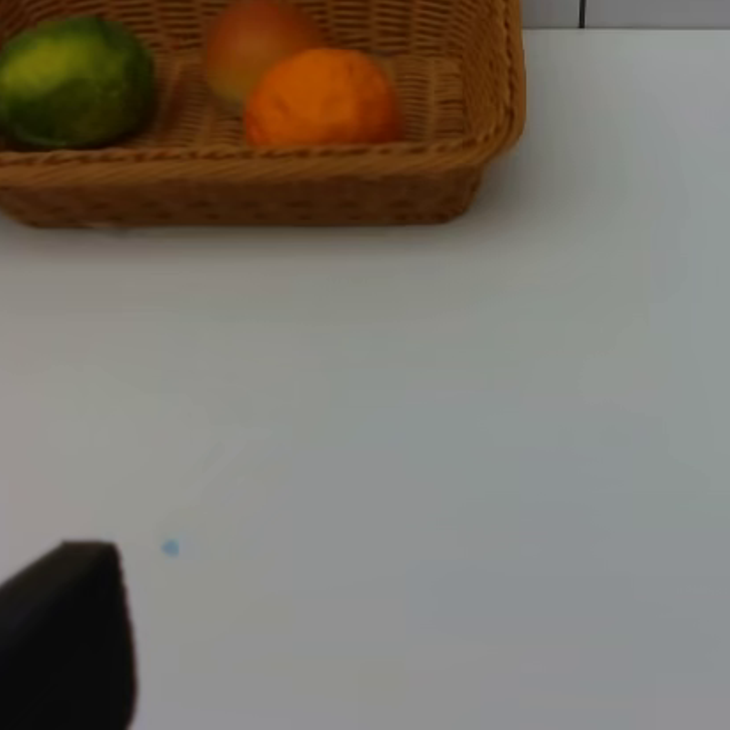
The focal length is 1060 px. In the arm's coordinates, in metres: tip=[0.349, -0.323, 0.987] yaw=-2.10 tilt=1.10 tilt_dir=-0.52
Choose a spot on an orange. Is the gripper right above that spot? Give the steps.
Orange: pixel (325, 96)
Going straight down, the gripper lands: below the picture
Gap right in the picture ≈ -0.095 m
Gap up in the picture ≈ 0.345 m
Picture right, in the arm's axes = (cos(yaw), sin(yaw)) = (cos(-2.10), sin(-2.10)) = (-0.505, -0.863)
Picture up, in the arm's axes = (-sin(yaw), cos(yaw)) = (0.863, -0.505)
Move = gap right × picture right + gap up × picture up = -0.095 × (-0.505, -0.863) + 0.345 × (0.863, -0.505) = (0.346, -0.092) m
Goal = tip + move = (0.349, -0.323) + (0.346, -0.092) = (0.695, -0.415) m
Length of the move = √(0.346² + (-0.092)²) = 0.358 m
Lined up (within 0.02 m)? 0.358 ≥ 0.02, so no
